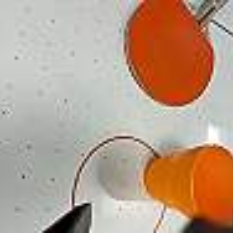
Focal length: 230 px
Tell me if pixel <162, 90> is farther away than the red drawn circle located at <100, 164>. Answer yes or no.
yes
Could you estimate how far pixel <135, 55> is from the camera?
roughly 27.6 centimeters
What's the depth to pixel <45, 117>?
roughly 21.7 centimeters
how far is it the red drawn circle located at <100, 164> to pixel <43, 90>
roughly 9.6 centimeters
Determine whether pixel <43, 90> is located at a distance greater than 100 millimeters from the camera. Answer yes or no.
yes
